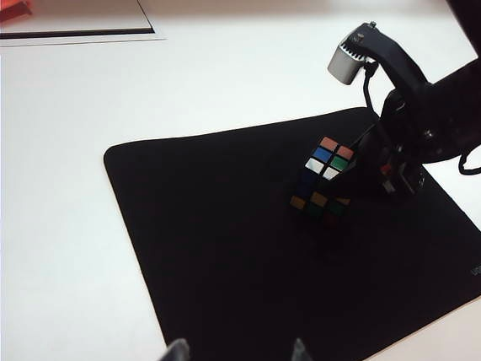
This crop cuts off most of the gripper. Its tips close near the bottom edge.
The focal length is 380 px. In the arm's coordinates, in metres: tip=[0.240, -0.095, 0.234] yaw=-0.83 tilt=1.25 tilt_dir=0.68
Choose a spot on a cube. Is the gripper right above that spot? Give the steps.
Cube: pixel (323, 179)
Going straight down, the gripper lands: below the picture
Error right in the picture ≈ 0.080 m
Error up in the picture ≈ 0.227 m
Picture right, in the arm's axes = (cos(yaw), sin(yaw)) = (cos(-0.83), sin(-0.83)) = (0.675, -0.738)
Picture up, in the arm's axes = (-sin(yaw), cos(yaw)) = (0.738, 0.675)
Move = error right · picture right + error up · picture up = 0.080 · (0.675, -0.738) + 0.227 · (0.738, 0.675) = (0.222, 0.094) m
New position = tip + move = (0.240, -0.095) + (0.222, 0.094) = (0.462, -0.001) m
Distance to move = √(0.222² + 0.094²) = 0.241 m
Lined up (within 0.02 m)? 0.241 ≥ 0.02, so no
